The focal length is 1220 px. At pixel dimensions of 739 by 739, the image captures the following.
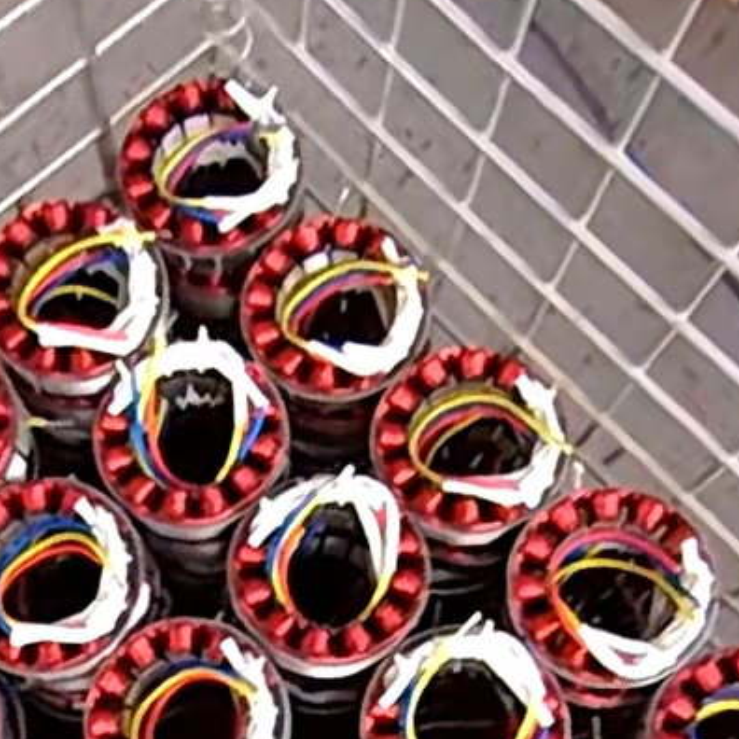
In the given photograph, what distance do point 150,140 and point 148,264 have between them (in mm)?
73

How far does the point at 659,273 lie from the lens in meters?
1.254

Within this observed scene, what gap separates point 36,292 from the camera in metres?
0.584

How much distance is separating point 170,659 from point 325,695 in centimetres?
8.7

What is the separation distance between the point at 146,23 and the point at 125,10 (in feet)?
0.084

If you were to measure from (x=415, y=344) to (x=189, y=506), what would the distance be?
0.424 ft

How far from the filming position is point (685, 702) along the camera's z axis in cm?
53.5

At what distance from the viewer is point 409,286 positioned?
57.1 centimetres

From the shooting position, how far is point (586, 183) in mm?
1209

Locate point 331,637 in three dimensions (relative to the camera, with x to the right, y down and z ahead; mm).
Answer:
(-16, 117, 527)

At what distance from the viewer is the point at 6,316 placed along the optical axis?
1.837ft

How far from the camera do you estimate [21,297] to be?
1.896 ft

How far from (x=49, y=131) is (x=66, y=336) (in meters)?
0.089

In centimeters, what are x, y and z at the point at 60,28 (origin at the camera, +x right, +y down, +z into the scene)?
(-12.6, -13.7, 50.9)

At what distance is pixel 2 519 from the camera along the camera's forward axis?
0.531 m

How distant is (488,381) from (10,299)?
0.738ft

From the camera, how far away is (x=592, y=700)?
56.6cm

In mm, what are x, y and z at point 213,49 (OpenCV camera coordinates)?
(-76, -151, 605)
